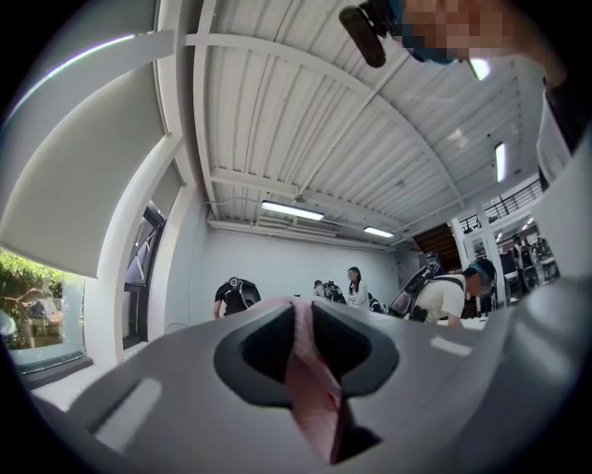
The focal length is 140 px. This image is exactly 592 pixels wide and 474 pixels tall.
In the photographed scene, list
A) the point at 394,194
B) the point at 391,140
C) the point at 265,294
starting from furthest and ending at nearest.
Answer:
the point at 265,294 > the point at 394,194 > the point at 391,140

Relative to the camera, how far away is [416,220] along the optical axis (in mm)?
2974

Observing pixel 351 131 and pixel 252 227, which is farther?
pixel 252 227

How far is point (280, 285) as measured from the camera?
317.5 cm

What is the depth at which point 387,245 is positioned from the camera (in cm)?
450.7

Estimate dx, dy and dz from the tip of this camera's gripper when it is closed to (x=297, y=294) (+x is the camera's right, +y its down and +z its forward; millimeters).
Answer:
(-58, 1387, 3126)

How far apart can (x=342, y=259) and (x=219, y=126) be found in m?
4.18

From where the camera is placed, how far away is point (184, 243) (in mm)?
1650

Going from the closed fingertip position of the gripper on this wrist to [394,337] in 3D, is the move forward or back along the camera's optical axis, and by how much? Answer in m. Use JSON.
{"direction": "back", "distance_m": 0.058}

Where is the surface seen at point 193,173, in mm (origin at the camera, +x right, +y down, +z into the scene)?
(-1445, -855, 1537)

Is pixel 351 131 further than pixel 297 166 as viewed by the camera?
No

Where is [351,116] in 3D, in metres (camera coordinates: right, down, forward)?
(0.577, -1.343, 1.215)

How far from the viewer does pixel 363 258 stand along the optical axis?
4456 millimetres

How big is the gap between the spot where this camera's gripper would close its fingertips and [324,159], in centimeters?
175.5

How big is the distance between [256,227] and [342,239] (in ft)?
7.70

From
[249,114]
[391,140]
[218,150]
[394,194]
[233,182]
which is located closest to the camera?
[249,114]

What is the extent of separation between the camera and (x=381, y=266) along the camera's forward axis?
15.418 feet

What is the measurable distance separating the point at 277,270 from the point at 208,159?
8.705 feet

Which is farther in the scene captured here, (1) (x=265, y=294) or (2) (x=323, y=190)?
(1) (x=265, y=294)

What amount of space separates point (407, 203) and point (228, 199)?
3.82 meters

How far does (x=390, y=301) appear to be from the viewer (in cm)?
428.3

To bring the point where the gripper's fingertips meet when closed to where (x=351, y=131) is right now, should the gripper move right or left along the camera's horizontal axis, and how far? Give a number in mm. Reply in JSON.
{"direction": "right", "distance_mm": 615}

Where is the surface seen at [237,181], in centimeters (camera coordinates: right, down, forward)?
(-93.2, -81.2, 190.4)

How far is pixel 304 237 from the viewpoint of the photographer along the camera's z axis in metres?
3.48

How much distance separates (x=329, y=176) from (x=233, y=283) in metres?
2.17

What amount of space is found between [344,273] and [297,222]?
2.16 metres

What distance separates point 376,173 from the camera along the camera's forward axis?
1.96 metres
